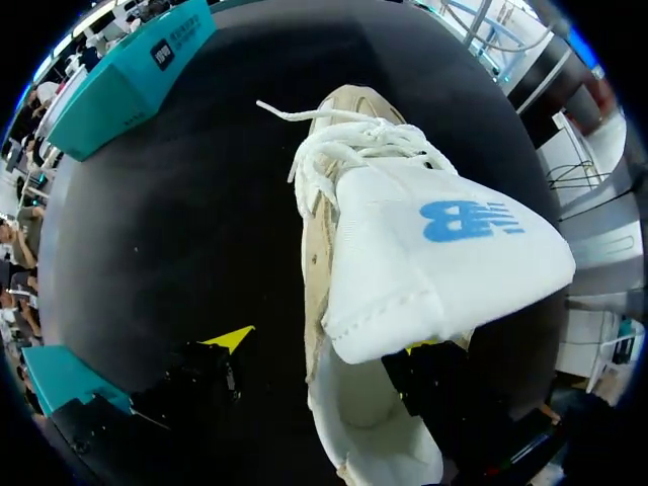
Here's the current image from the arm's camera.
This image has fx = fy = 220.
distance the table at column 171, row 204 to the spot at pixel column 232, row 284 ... 11.4 cm
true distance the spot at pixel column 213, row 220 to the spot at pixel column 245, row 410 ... 18.5 cm
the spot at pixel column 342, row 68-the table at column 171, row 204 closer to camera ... the table at column 171, row 204
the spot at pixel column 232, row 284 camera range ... 17.2 cm
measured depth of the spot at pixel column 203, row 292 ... 17.0 cm
